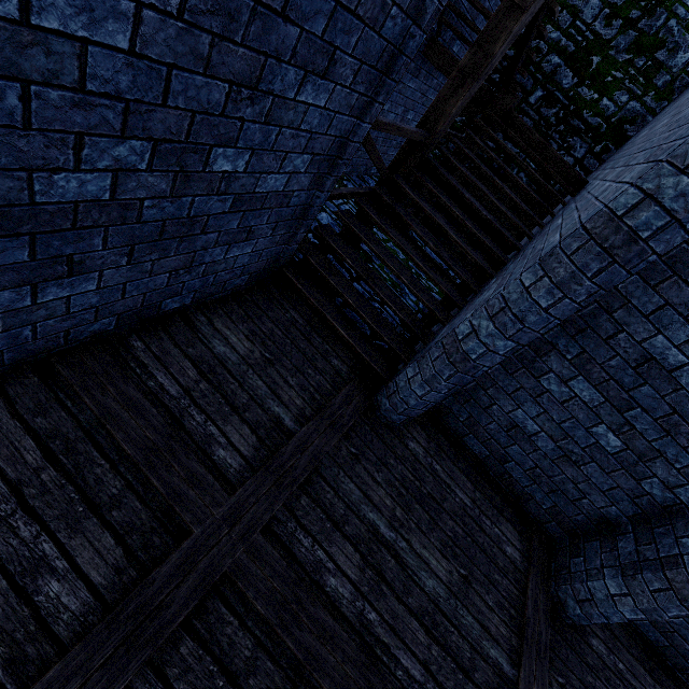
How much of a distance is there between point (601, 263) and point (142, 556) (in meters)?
3.72

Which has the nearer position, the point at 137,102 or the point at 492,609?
the point at 137,102

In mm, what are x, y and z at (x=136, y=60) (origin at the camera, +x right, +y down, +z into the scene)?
(-909, -1238, 1503)

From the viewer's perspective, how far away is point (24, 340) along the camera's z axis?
2.28 metres

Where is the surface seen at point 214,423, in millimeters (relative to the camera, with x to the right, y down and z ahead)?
(-1125, 686, 2988)

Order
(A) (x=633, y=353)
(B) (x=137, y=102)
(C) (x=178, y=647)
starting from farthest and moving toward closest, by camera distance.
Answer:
(A) (x=633, y=353)
(C) (x=178, y=647)
(B) (x=137, y=102)

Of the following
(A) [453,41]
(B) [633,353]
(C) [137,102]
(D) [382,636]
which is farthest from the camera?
(A) [453,41]

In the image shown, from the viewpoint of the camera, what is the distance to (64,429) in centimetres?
237

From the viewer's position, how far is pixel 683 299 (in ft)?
9.77

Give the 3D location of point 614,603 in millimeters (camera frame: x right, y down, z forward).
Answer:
(2763, 2652, 3529)

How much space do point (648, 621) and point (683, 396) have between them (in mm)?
3193

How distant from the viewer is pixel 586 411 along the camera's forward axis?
12.2ft

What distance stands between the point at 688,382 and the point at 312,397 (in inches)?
141

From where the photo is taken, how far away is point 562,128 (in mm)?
8383

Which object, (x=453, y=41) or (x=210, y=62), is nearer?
(x=210, y=62)

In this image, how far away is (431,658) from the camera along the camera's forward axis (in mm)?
2828

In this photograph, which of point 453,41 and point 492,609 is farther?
point 453,41

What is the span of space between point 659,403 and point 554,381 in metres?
0.88

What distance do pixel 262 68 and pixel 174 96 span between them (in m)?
0.56

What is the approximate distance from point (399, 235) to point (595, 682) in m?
5.61

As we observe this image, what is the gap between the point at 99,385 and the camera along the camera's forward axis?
8.59ft

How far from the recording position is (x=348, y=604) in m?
2.72

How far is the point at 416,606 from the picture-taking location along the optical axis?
119 inches
